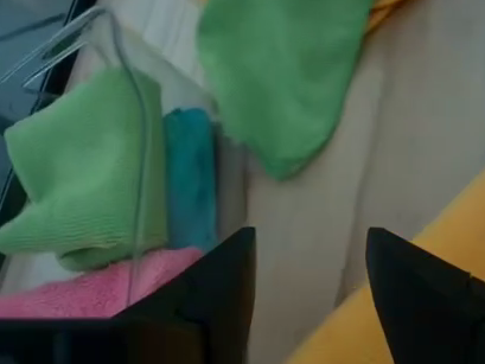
- how much to nudge the hand left or right for the green towel located at column 286, row 12
Use millimetres.
= left 9
- how much to nudge the hand left or right for the pink towel located at column 88, row 297
Use millimetres.
= left 105
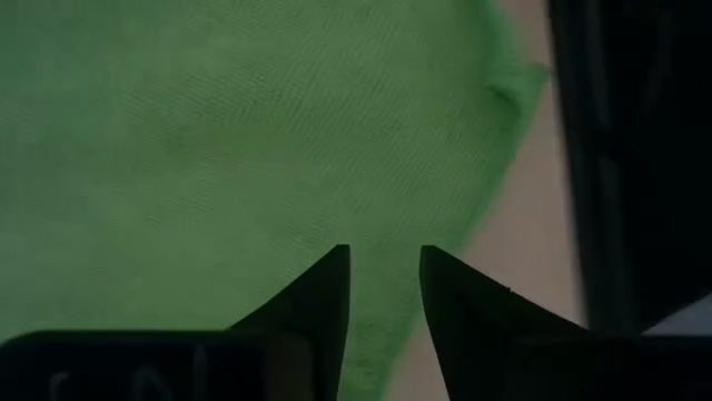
- how much to nudge the hand left or right for the green towel located at column 238, row 133
Use millimetres.
= left 52
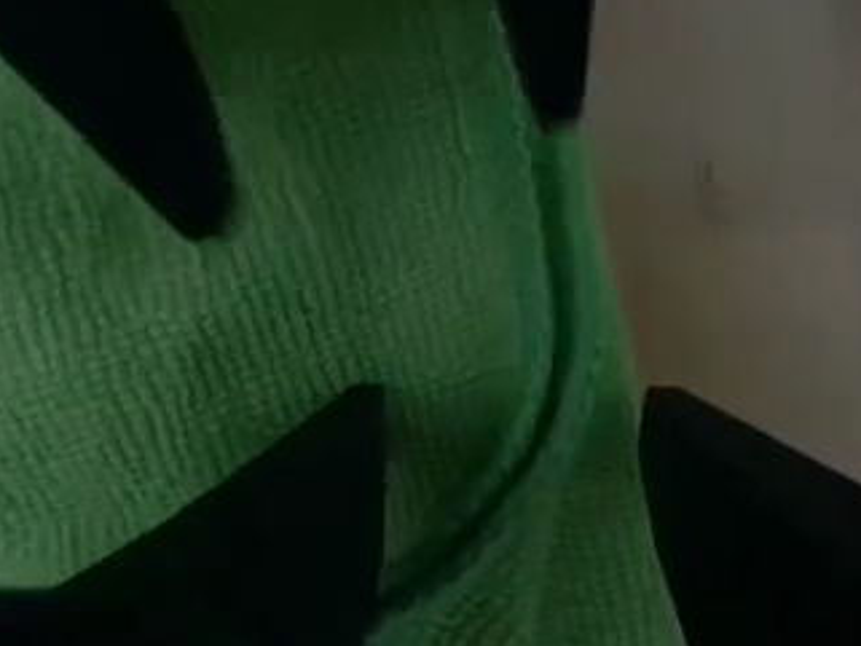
- how much to nudge the hand left or right for the cloth located at column 119, row 349
Use millimetres.
= left 59
